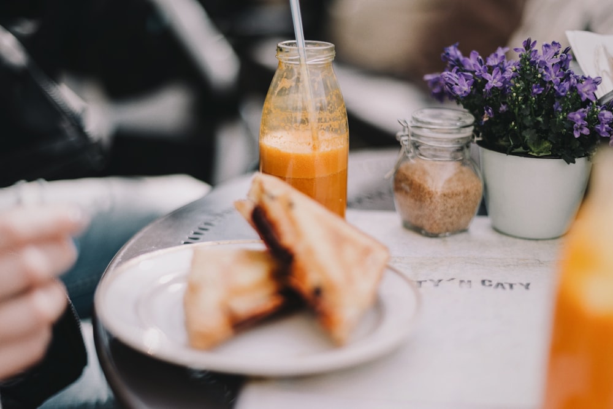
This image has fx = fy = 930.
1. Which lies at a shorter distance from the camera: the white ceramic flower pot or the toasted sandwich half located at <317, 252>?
The toasted sandwich half sits closer.
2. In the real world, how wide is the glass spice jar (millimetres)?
Probably around 69mm.
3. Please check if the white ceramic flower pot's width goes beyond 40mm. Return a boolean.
true
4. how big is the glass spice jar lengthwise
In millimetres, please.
I'd guess 102mm.
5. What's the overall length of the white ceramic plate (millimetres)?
Approximately 194mm.
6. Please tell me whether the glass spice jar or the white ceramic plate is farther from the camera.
the glass spice jar
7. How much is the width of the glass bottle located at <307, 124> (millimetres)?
I'd estimate 68mm.
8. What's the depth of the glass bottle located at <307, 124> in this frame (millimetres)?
Close to 735mm.
